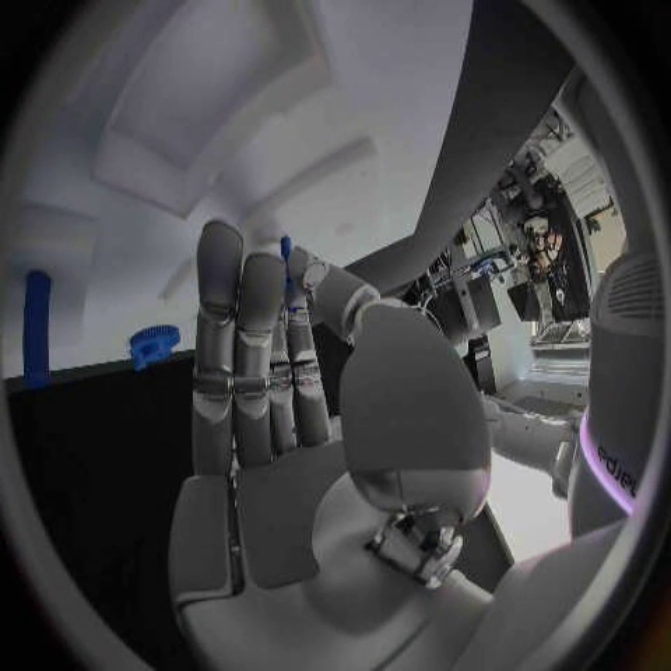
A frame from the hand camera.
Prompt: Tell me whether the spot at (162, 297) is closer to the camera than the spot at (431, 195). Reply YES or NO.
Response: YES

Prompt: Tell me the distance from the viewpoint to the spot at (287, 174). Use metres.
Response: 0.081 m.

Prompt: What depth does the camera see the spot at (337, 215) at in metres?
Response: Roughly 0.131 m from the viewpoint.

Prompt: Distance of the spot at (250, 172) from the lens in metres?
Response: It's roughly 0.072 m from the lens.

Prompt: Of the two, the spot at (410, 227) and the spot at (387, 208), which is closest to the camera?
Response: Going with the spot at (387, 208).

